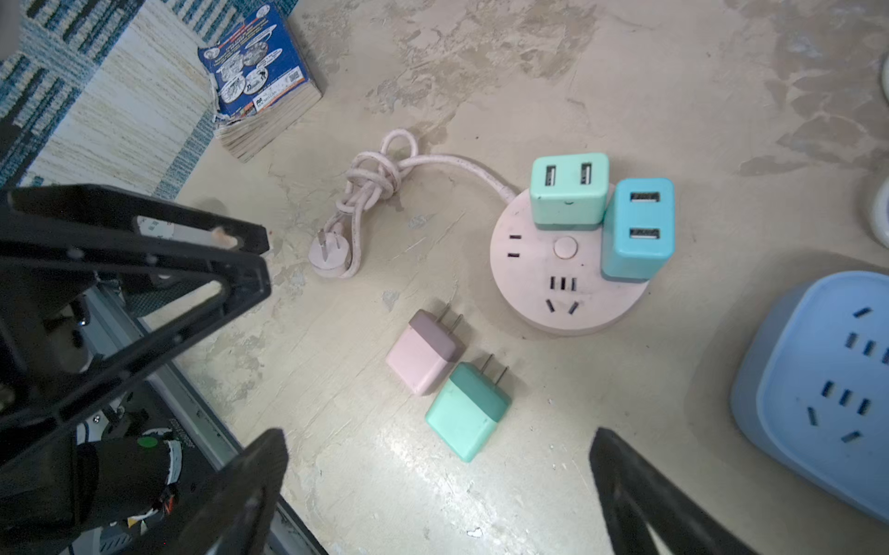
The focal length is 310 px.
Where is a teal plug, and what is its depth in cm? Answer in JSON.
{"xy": [470, 405], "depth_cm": 20.2}
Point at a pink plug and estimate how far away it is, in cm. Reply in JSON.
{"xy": [427, 348], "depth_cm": 22.1}
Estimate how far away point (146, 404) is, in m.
0.329
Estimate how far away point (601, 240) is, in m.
0.199
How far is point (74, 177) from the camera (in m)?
0.401
